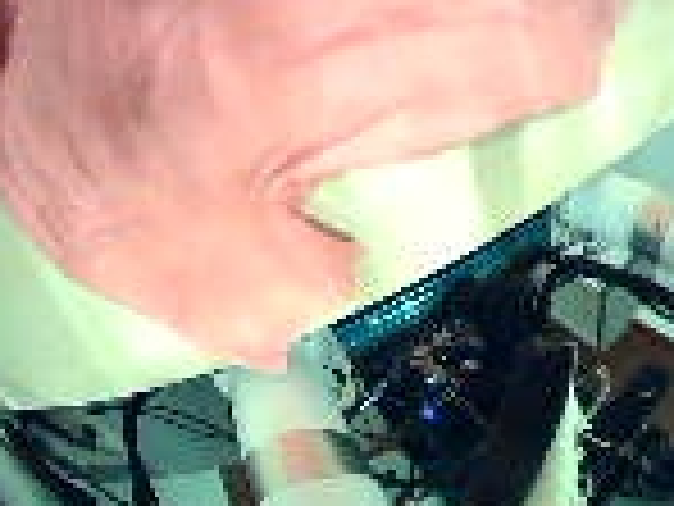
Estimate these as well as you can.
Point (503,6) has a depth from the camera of 21 centimeters.
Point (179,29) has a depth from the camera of 18 centimeters.
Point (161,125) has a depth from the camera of 21 centimeters.
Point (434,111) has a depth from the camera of 22 centimeters.
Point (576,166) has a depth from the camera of 34 centimeters.
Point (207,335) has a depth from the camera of 31 centimeters.
